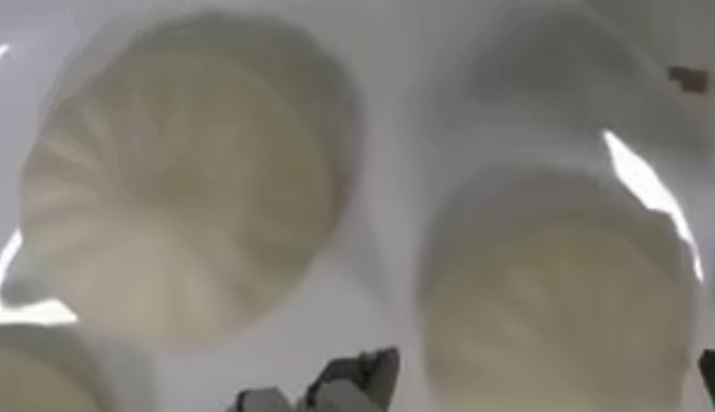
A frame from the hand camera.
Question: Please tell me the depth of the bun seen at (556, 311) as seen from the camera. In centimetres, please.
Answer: ~22.0 cm

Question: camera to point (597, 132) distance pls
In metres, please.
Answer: ~0.230 m

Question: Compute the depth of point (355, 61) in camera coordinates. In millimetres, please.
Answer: ~235 mm

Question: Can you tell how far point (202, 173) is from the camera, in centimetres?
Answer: ~22.6 cm

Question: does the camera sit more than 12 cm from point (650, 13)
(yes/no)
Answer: Yes

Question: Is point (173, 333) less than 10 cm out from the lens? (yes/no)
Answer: No

